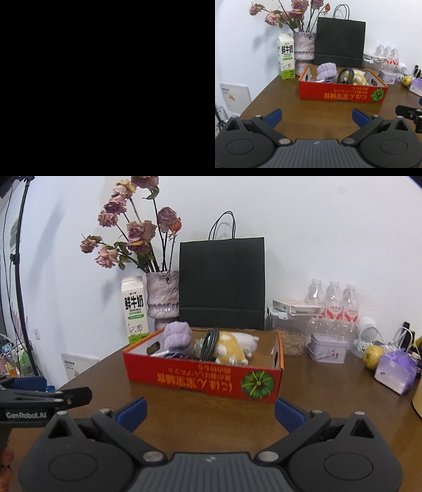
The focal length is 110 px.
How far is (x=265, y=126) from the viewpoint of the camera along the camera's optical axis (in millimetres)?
73

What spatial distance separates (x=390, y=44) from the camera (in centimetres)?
59.1

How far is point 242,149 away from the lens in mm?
42

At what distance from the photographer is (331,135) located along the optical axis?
24.2 cm

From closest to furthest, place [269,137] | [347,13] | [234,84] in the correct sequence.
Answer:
[269,137] < [347,13] < [234,84]

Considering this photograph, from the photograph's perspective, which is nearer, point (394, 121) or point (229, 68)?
point (394, 121)

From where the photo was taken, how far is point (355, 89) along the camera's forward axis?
353mm

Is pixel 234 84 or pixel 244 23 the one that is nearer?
pixel 244 23

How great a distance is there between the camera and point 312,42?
0.525 meters

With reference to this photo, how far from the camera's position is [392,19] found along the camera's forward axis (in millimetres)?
517

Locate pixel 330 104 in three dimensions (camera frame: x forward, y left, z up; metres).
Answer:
(0.365, -0.042, -0.068)

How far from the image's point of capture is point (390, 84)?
561mm

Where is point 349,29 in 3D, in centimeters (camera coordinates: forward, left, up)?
(48.8, -15.7, 27.1)

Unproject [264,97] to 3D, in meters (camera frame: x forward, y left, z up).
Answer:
(0.380, 0.203, -0.051)

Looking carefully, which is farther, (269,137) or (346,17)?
(346,17)

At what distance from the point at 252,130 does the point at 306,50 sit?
0.494 m

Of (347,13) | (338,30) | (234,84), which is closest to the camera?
(338,30)

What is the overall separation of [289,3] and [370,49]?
1.931 feet

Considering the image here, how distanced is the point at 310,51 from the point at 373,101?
0.376m

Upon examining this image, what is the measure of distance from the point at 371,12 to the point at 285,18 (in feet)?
1.717

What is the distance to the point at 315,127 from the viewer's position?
0.266 metres

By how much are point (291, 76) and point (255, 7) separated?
418 mm

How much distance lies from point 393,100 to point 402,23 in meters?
0.581
